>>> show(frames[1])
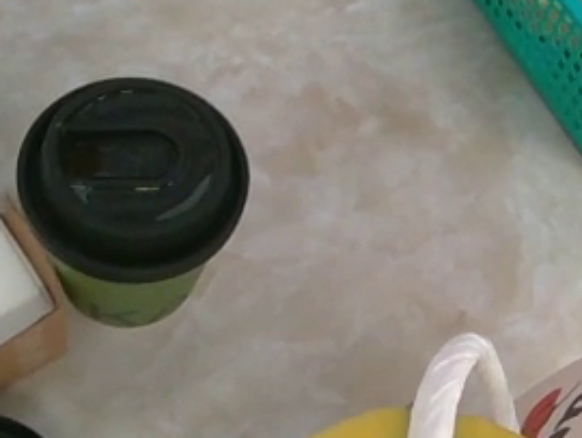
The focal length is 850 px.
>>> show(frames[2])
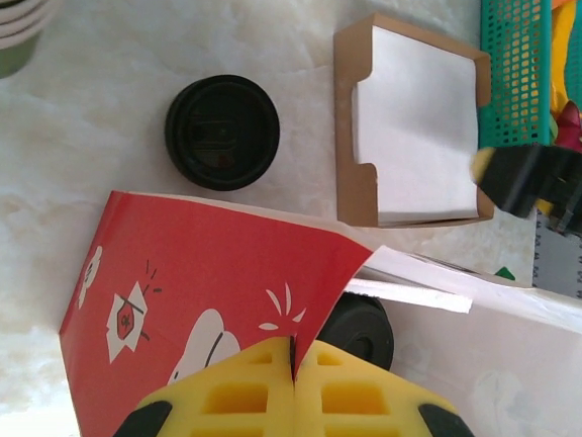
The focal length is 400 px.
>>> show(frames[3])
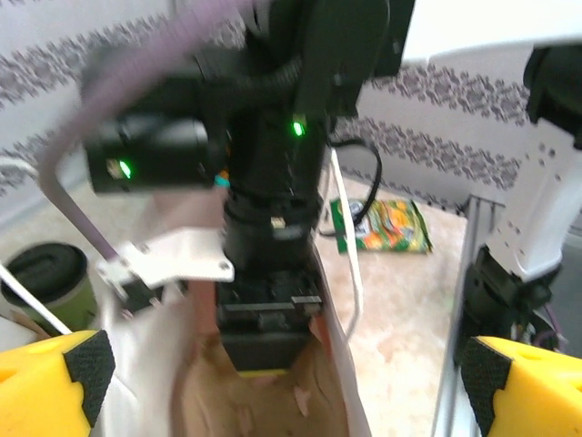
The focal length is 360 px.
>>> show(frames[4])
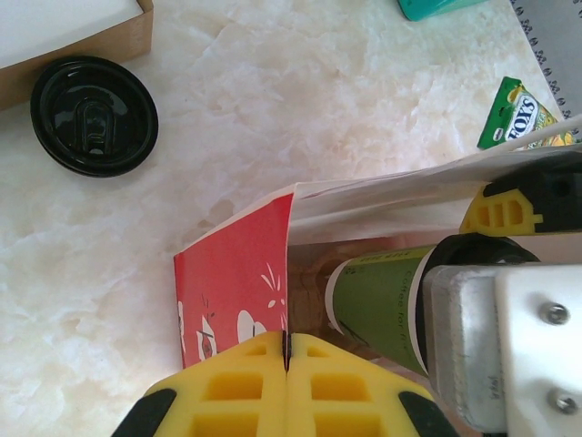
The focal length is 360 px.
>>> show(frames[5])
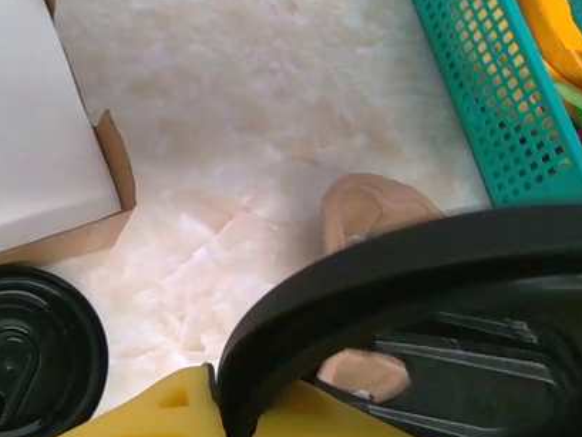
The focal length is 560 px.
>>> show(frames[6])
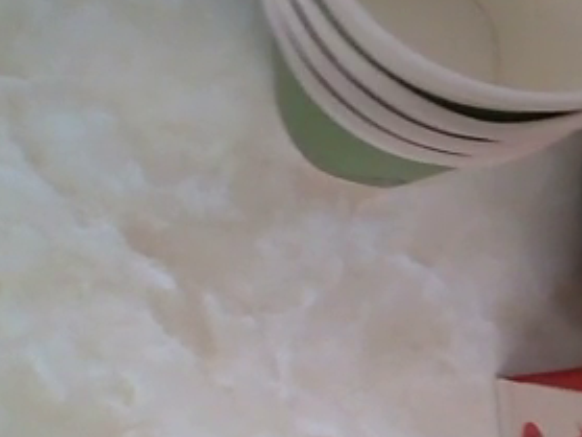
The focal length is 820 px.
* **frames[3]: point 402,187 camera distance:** 0.826 metres
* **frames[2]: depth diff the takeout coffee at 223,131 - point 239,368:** 0.245 metres
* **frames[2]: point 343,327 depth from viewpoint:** 0.250 metres
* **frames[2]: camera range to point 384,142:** 0.412 metres
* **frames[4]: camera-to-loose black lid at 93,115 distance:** 0.285 metres
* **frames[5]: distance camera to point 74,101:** 0.303 metres
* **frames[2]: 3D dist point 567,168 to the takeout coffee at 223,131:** 0.274 metres
